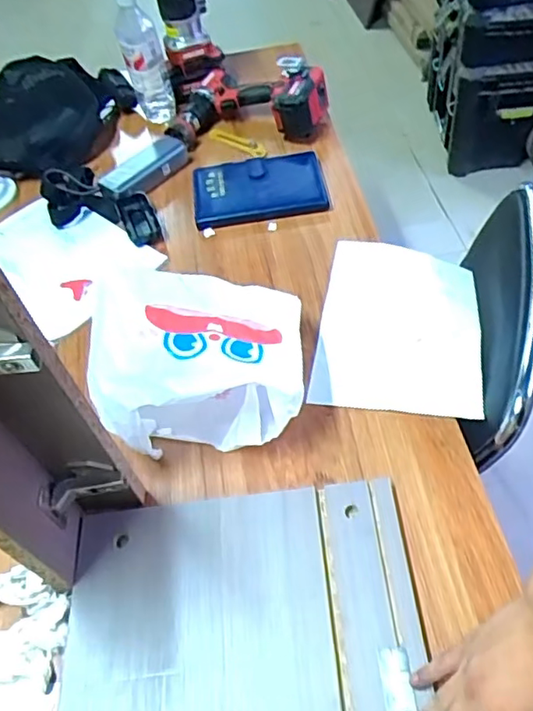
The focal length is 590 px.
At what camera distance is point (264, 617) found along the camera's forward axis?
555 millimetres

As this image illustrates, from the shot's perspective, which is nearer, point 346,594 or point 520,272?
point 346,594

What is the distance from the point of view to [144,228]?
0.921 meters

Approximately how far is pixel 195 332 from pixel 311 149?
0.515 m

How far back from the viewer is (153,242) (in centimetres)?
91.3

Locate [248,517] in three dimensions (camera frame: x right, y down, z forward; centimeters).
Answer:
(-1.9, 17.0, 61.9)

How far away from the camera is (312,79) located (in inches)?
39.75

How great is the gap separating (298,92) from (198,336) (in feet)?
1.824

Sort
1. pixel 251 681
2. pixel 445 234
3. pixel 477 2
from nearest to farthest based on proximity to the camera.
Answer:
pixel 251 681 < pixel 477 2 < pixel 445 234

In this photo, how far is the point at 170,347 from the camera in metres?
0.616

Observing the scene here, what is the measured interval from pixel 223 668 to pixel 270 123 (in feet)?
2.950

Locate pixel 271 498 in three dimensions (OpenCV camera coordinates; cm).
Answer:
(0.6, 15.2, 62.8)

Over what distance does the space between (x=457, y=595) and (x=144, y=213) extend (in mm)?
706

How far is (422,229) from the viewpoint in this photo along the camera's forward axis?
75.79 inches

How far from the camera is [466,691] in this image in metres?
0.439

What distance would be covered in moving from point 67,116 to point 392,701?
1026 millimetres

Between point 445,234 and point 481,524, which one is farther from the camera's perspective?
point 445,234

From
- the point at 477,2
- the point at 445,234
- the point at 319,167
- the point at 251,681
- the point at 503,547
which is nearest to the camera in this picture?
the point at 251,681

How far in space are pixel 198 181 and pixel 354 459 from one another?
0.550m

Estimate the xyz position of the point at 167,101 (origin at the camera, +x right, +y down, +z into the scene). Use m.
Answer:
(-0.181, -0.466, 1.094)

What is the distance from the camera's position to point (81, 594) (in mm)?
590

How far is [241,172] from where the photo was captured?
3.189ft
